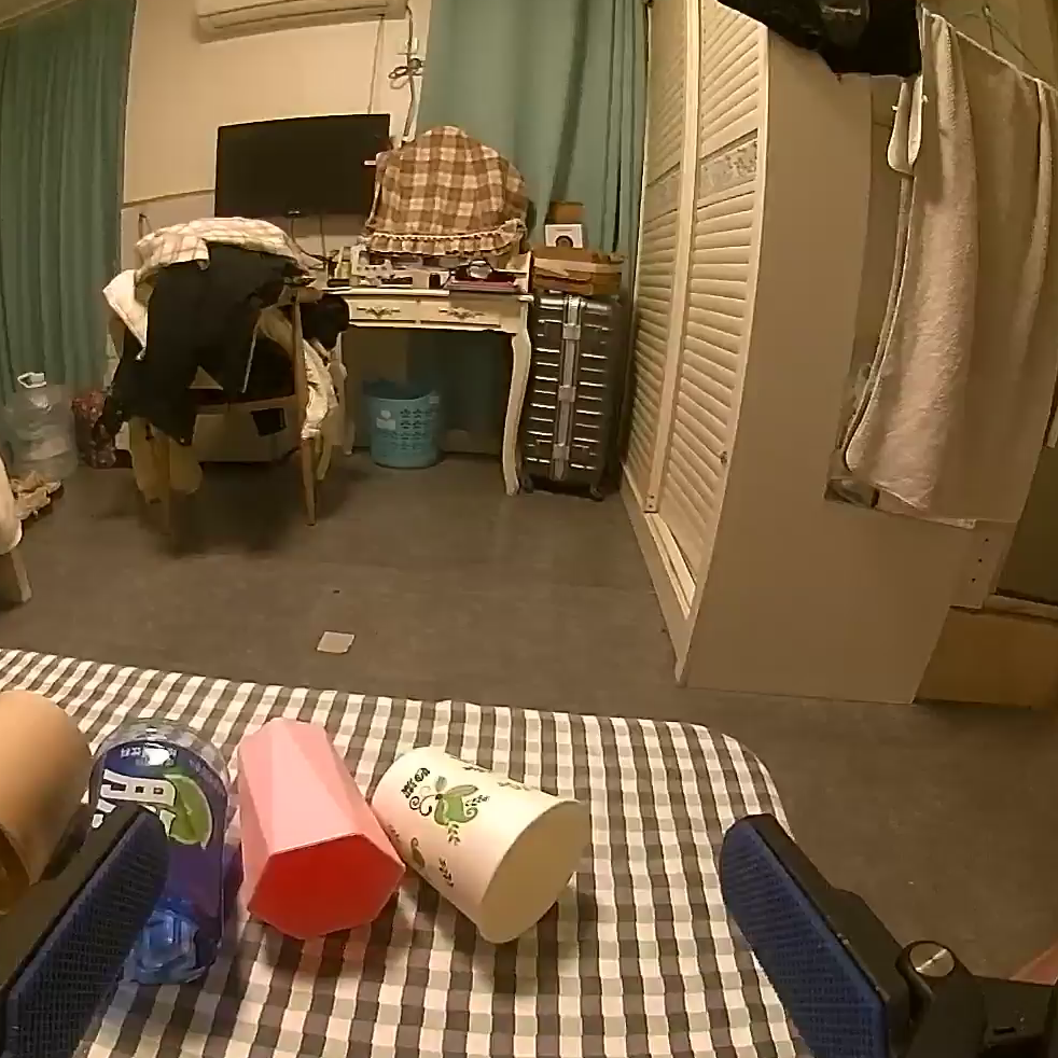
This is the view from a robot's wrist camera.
Input: Compared with the brown paper cup @ (7, 780), which side is the white paper cup @ (498, 843) on in the image, left or right?
A) left
B) right
Output: B
Input: So the gripper opens to 9 centimeters. Is the white paper cup @ (498, 843) too wide for it?
A) Yes
B) No
Output: B
